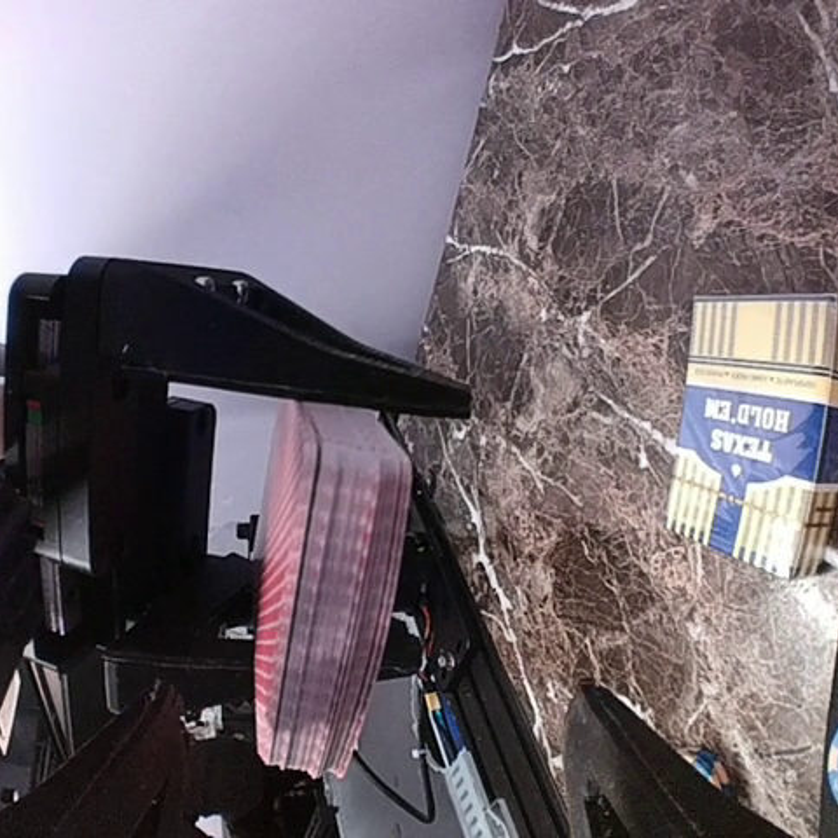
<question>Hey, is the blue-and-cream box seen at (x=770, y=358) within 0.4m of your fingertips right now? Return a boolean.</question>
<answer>True</answer>
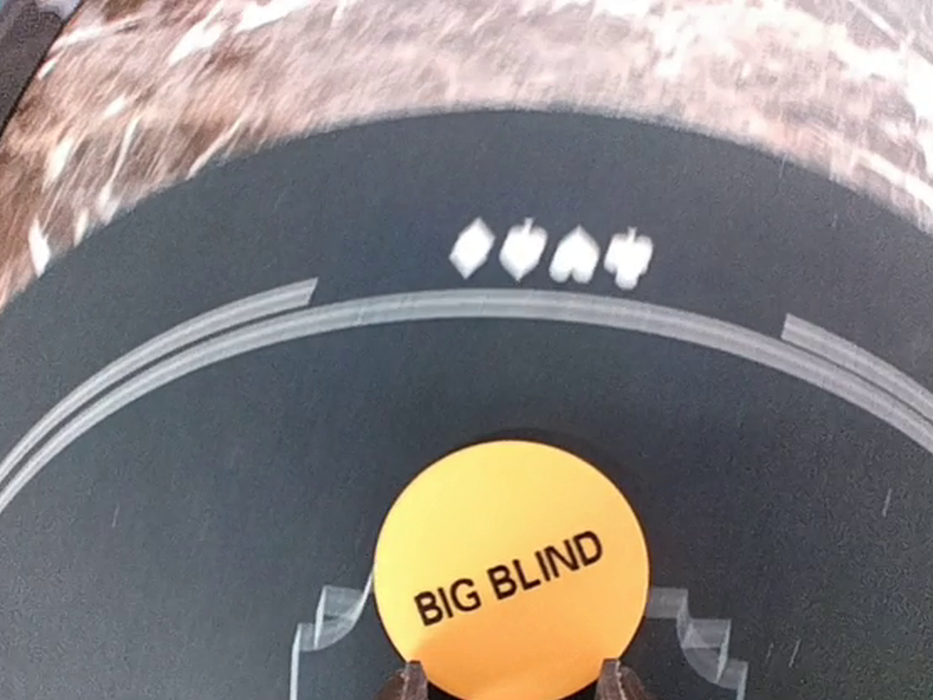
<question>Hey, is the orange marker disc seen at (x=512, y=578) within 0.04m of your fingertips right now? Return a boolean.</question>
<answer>True</answer>
